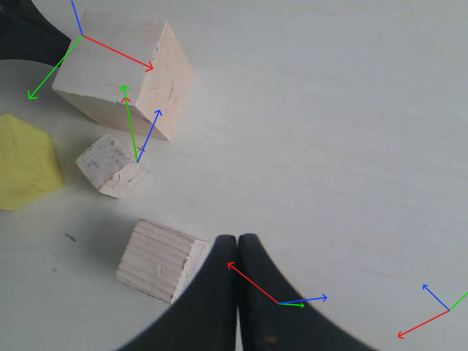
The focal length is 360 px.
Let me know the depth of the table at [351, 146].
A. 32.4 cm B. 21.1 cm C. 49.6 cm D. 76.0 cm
A. 32.4 cm

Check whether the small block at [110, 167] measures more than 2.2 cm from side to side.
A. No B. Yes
B. Yes

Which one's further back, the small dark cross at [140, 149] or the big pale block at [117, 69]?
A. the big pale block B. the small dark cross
B. the small dark cross

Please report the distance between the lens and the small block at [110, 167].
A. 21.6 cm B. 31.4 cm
B. 31.4 cm

